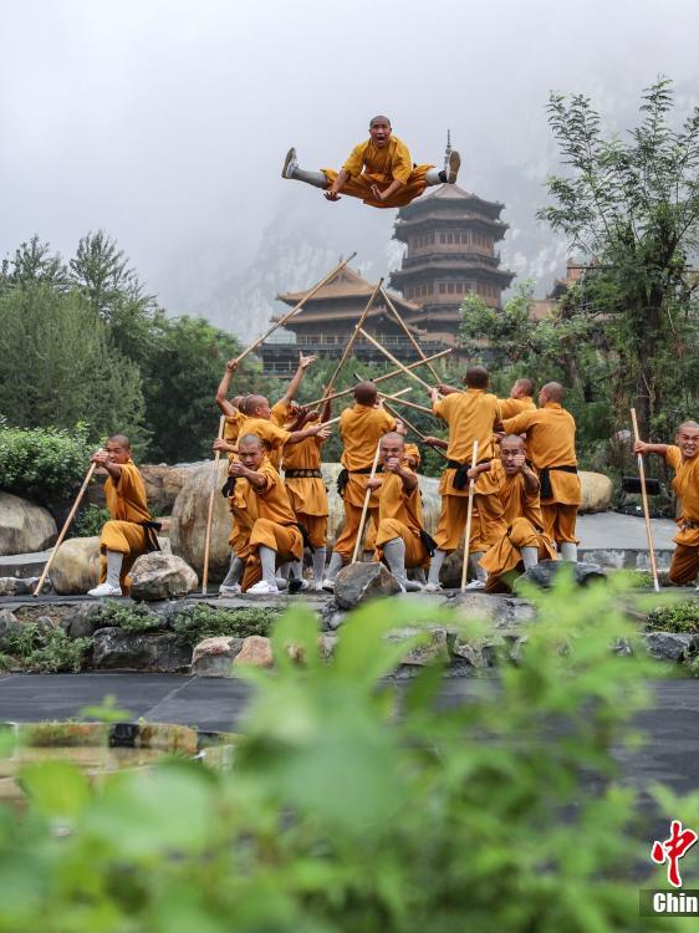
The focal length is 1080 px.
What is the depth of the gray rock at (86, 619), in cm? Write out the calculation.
Edge pixels: (64, 625), (99, 625)
Physical size: about 24.1 cm
Apparent size = 99 - 64 = 35 px
Distance = focal length * physical size / apparent size = 1080 * 24.1 / 35 = 743.7 cm
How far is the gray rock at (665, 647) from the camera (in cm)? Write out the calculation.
Edge pixels: (645, 642), (690, 647)
Physical size: about 28.4 cm
Apparent size = sqrt((690 - 645)^2 + (647 - 642)^2) = 45 px
Distance = focal length * physical size / apparent size = 1080 * 28.4 / 45 = 681.6 cm
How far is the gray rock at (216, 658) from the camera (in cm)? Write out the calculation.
Edge pixels: (192, 650), (240, 650)
Physical size: about 30.4 cm
Apparent size = 240 - 192 = 48 px
Distance = focal length * physical size / apparent size = 1080 * 30.4 / 48 = 684.0 cm
